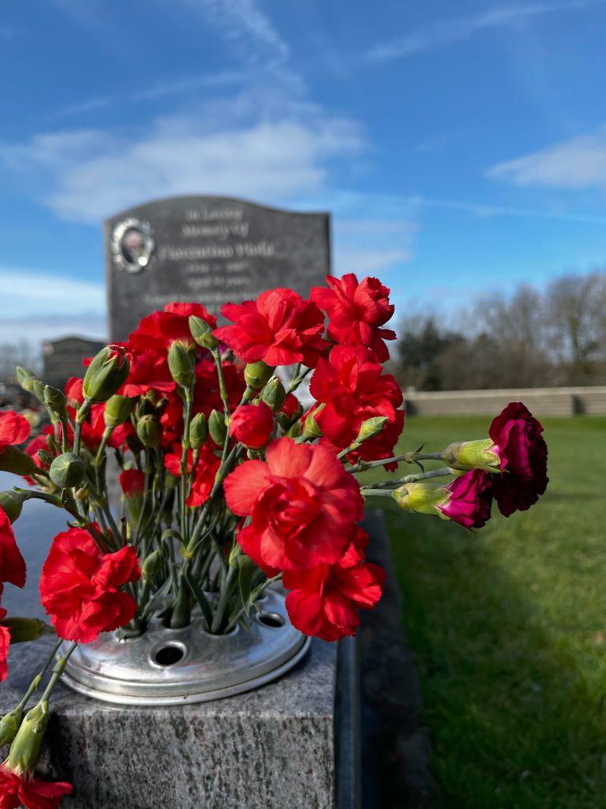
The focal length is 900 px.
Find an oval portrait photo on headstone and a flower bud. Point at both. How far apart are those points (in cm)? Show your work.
Oval portrait photo on headstone: at (132, 245), depth ≈ 245.6 cm
Flower bud: at (28, 739), depth ≈ 42.6 cm
Difference in the image plane ≈ 68.2 cm
Depth difference = 245.6 - 42.6 = 203.0 cm
Straight-line distance = sqrt(difference in the image plane^2 + depth difference^2) = sqrt(68.2^2 + 203.0^2) = 214.2 cm
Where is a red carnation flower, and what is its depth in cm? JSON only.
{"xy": [295, 506], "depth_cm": 34.7}
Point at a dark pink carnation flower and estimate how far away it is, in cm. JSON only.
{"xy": [518, 459], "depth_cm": 39.2}
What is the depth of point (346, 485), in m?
0.359
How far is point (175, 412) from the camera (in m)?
0.493
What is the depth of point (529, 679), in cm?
106.6
